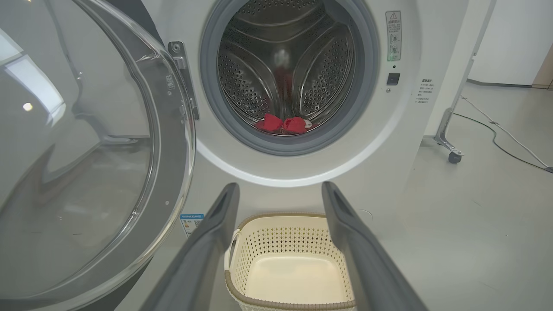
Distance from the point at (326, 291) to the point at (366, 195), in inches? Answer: 9.0
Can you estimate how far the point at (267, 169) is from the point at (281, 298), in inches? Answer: 10.9
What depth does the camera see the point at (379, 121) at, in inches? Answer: 16.3
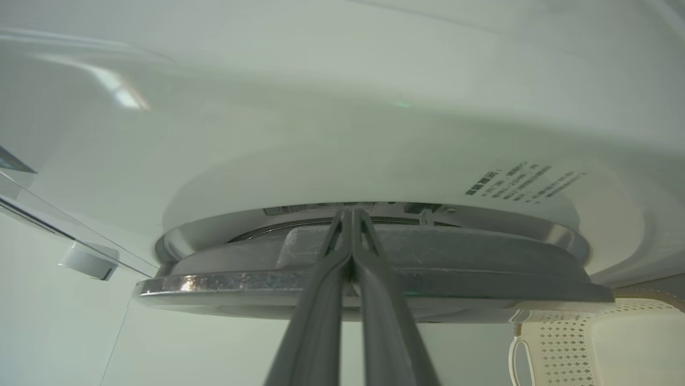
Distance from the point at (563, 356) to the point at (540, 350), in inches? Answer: 1.4
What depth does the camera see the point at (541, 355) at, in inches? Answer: 16.6
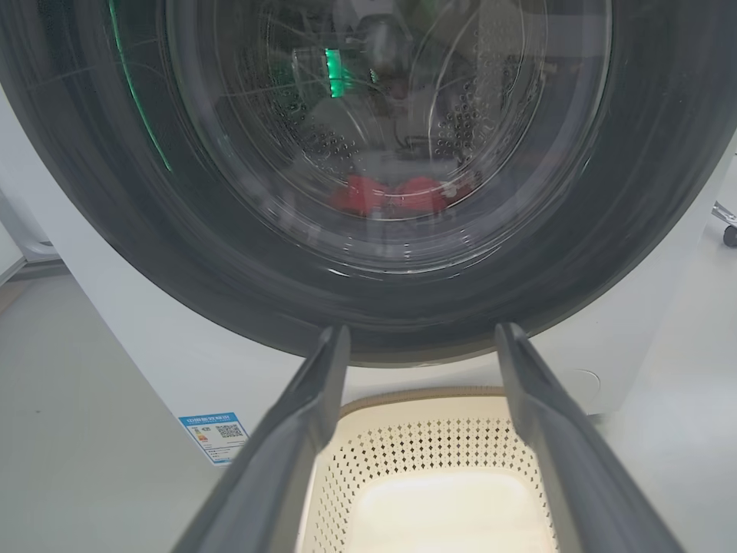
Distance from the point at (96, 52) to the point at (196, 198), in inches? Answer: 3.8
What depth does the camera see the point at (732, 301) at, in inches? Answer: 25.1
